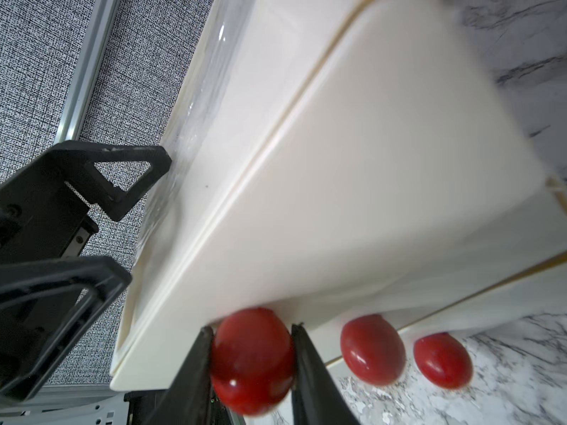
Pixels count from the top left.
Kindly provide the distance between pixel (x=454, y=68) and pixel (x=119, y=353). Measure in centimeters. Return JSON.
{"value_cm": 16.5}
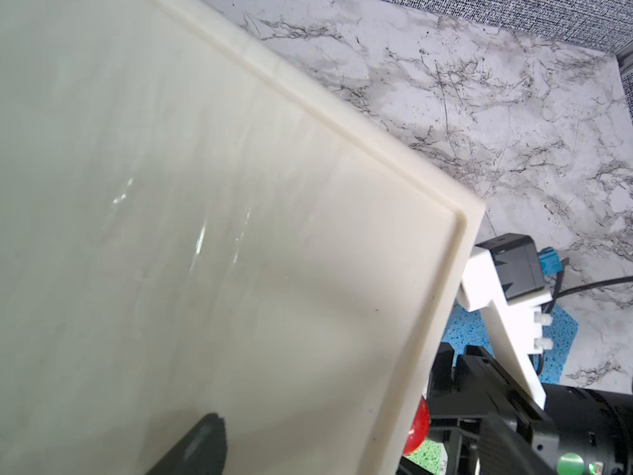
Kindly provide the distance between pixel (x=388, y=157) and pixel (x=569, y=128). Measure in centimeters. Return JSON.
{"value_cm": 50.8}
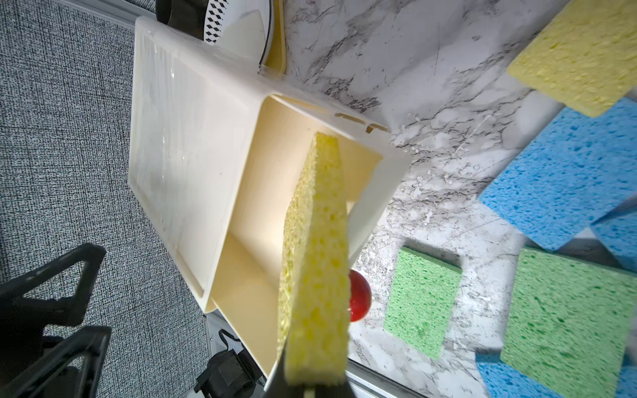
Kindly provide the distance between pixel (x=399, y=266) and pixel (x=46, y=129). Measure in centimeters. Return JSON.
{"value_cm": 73.3}
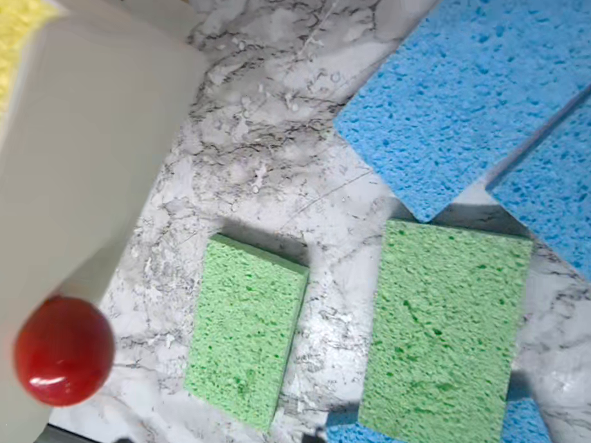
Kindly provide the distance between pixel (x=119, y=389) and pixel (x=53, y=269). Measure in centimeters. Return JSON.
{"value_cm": 29.3}
